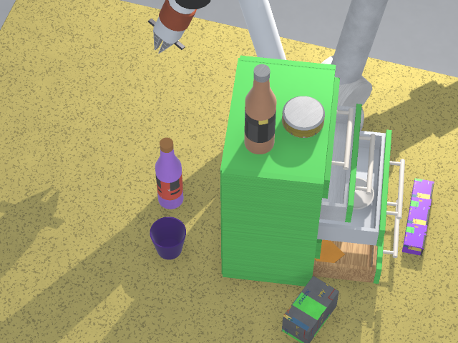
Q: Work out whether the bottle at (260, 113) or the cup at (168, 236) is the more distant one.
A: The cup is further.
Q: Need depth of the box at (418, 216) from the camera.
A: Around 8.9 ft.
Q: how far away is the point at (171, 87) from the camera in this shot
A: 9.8 ft or so.
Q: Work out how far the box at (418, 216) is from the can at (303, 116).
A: It comes to 1.7 ft.
